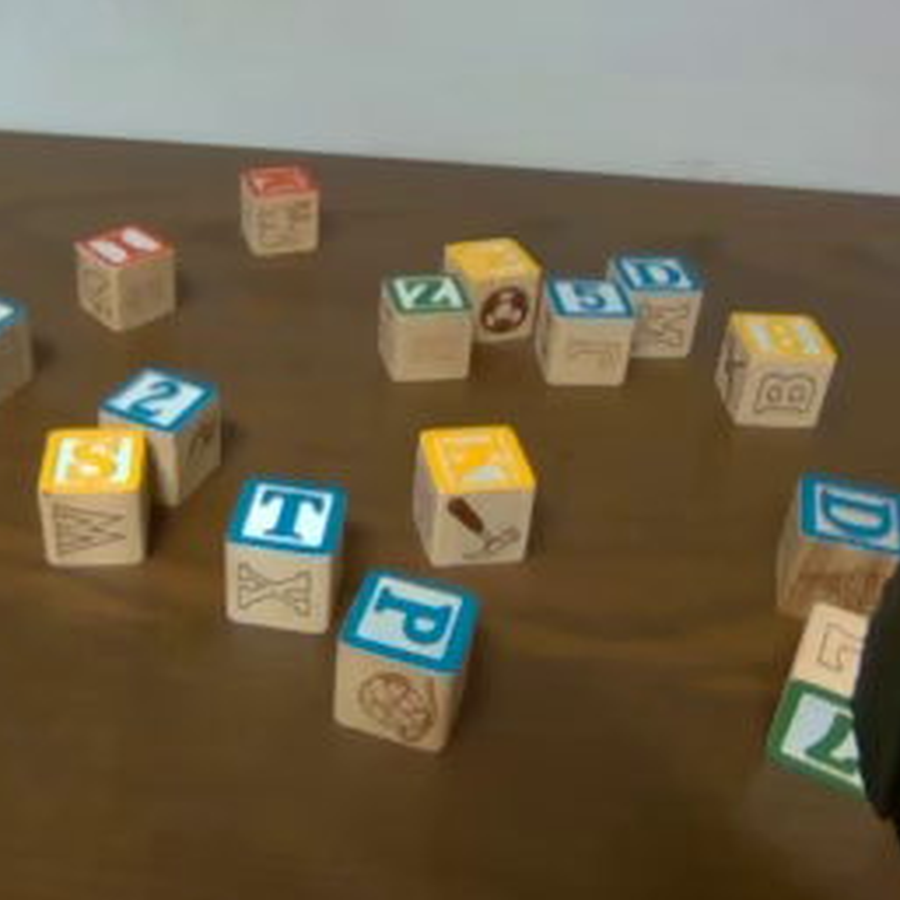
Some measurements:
The green-bordered cube at (x=421, y=299) sits 17 inches from the camera.
A string stretched from the green-bordered cube at (x=421, y=299) to the paler cube at (x=288, y=513) would measure 5 inches.
